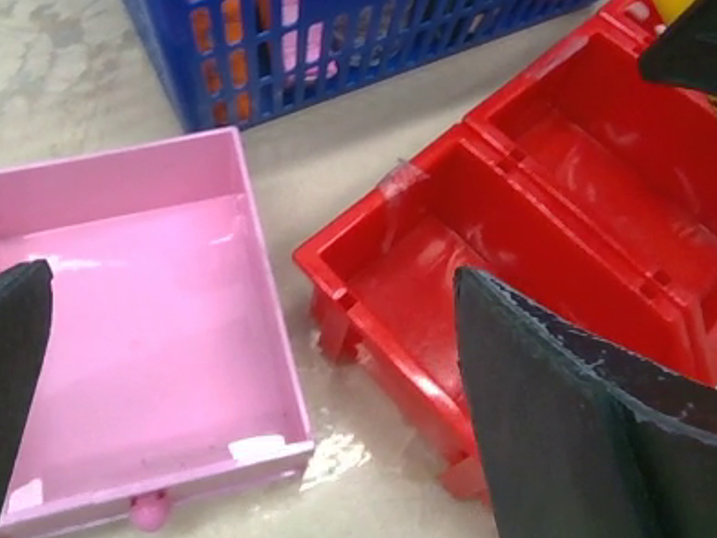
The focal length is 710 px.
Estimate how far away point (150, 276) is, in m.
0.40
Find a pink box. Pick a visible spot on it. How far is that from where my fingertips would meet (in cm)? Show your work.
Where the fingertips would meet: at (249, 283), depth ≈ 14.8 cm
Pink box: at (170, 402), depth ≈ 36.8 cm
Ahead = object depth - fingertip depth = 36.8 - 14.8 = 22.0 cm
Right of the fingertips ≈ -5.3 cm
Down from the fingertips ≈ 9.8 cm
Straight-line distance = sqrt(ahead^2 + right^2 + down^2) = sqrt(22.0^2 + (-5.3)^2 + 9.8^2) = 24.7 cm
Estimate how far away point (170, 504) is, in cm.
32.9
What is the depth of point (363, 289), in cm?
40.3
